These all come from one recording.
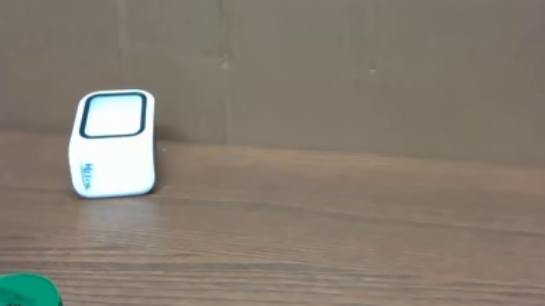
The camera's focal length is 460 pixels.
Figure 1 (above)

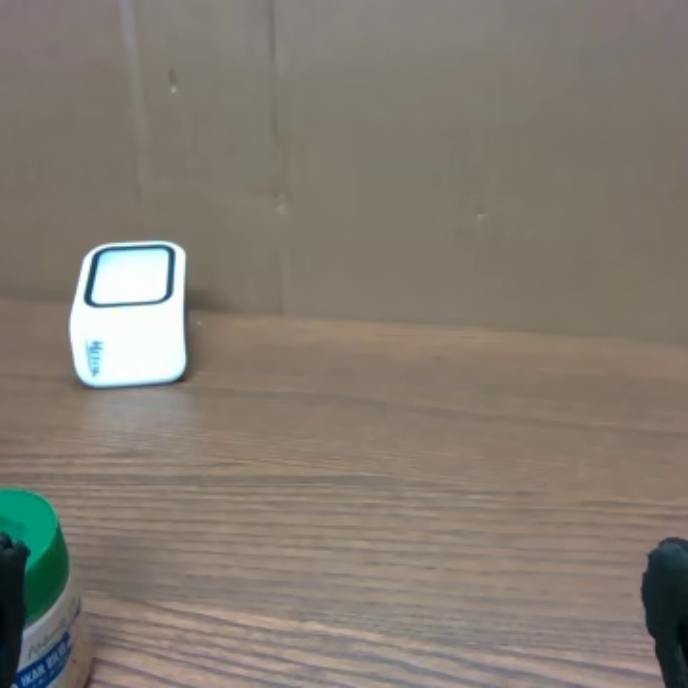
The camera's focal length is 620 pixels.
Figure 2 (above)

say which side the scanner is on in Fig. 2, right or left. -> Left
